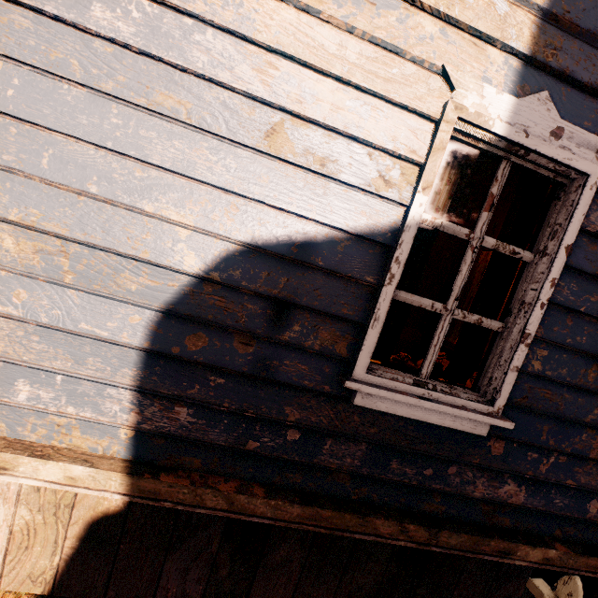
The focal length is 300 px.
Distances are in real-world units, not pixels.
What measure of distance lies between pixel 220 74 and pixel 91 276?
108 centimetres

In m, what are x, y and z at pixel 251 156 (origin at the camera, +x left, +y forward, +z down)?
(0.22, 1.40, -0.67)

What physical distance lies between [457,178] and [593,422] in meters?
1.76

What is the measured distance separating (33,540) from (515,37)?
3665 millimetres

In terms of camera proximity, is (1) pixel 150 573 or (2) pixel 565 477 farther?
(2) pixel 565 477

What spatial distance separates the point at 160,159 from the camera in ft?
4.40

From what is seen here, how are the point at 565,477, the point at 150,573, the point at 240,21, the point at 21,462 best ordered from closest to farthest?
the point at 240,21 → the point at 21,462 → the point at 150,573 → the point at 565,477

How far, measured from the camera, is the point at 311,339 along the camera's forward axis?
1.57 m

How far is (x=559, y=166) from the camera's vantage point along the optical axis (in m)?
1.58

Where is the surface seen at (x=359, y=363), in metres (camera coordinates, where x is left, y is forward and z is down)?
(-0.32, 1.58, 0.34)

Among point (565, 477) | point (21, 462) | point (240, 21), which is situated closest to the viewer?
point (240, 21)

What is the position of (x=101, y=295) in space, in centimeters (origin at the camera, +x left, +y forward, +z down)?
(93, 141, -2)

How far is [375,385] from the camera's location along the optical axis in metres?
1.60

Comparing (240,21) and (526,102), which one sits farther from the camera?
(526,102)

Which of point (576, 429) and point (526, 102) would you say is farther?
point (576, 429)

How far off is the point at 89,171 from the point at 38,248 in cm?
42

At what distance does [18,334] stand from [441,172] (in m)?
2.31

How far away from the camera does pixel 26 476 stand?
4.62 feet

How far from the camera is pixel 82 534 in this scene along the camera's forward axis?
1.72 metres

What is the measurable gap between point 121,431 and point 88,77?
1.64 metres

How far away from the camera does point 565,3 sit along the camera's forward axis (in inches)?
56.7

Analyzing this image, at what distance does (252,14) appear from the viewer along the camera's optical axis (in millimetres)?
1299

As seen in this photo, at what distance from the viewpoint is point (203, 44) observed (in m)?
1.30
